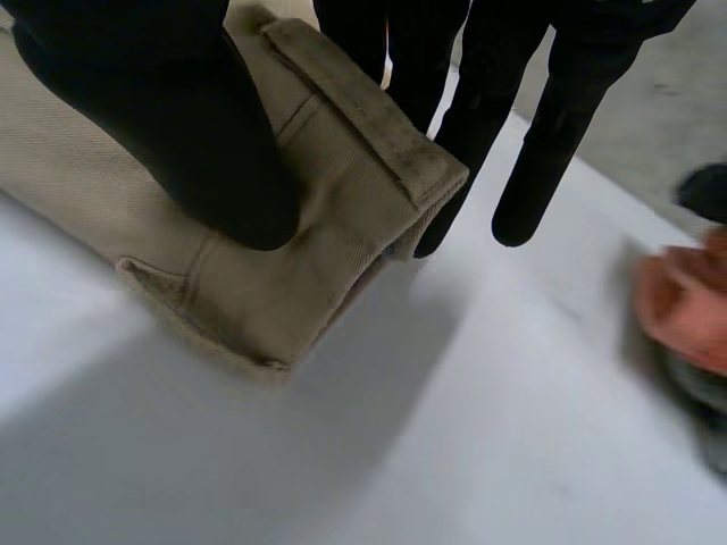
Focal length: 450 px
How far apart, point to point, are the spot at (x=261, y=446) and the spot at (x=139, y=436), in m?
0.031

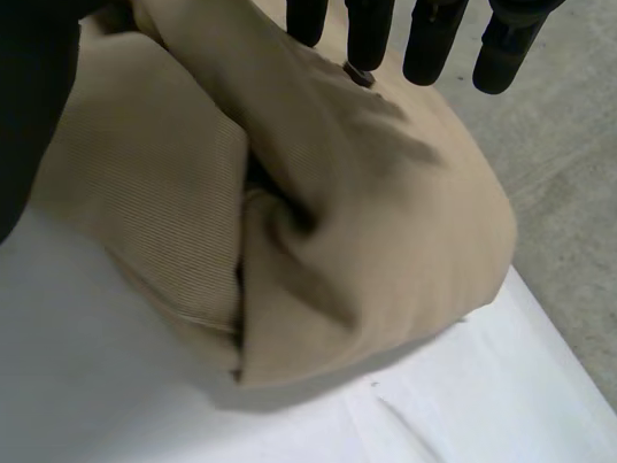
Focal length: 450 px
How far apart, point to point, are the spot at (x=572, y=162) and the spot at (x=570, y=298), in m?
0.181

